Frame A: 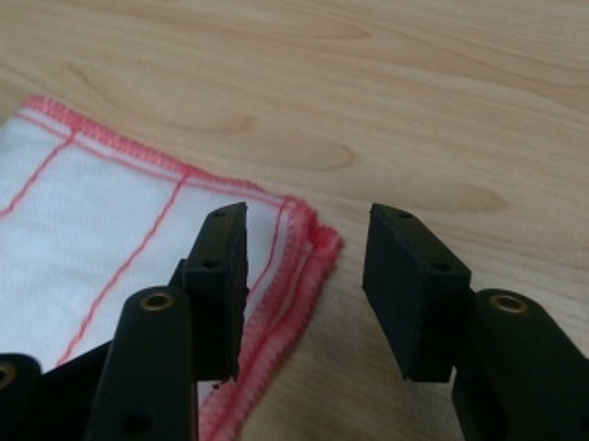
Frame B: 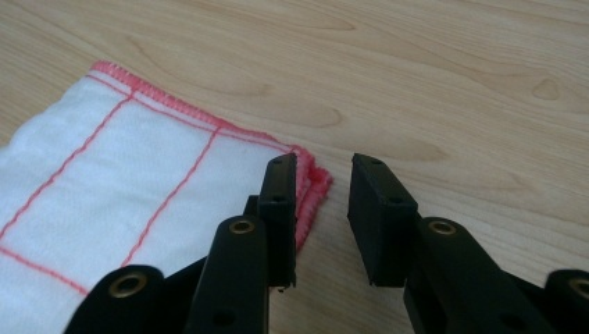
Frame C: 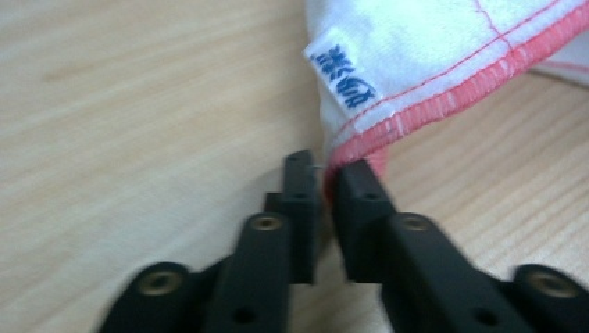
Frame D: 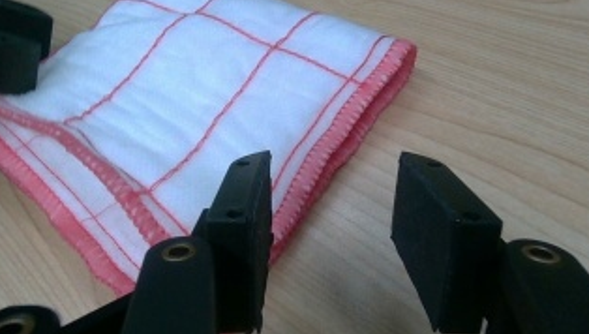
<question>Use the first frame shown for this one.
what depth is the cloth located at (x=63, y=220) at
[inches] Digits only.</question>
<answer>5.5</answer>
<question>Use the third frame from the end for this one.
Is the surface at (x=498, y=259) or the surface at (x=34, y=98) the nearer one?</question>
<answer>surface at (x=498, y=259)</answer>
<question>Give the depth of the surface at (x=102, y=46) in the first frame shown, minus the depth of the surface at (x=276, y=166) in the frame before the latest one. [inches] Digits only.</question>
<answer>2.4</answer>
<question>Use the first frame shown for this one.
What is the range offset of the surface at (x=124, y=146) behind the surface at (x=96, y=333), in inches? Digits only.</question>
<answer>1.2</answer>
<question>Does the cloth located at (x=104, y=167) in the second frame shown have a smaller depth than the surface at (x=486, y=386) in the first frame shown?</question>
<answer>No.</answer>
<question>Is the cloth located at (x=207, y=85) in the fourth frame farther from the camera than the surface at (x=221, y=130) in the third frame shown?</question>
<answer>Yes.</answer>
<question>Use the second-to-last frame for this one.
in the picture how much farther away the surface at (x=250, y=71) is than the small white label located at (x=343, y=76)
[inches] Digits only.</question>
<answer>2.1</answer>
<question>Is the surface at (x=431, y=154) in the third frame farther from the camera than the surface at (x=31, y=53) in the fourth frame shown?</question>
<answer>No.</answer>
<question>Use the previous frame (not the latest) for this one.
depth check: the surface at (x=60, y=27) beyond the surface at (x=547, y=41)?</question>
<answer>Yes.</answer>
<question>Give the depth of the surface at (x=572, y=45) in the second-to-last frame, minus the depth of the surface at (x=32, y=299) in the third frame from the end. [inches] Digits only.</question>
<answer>1.0</answer>
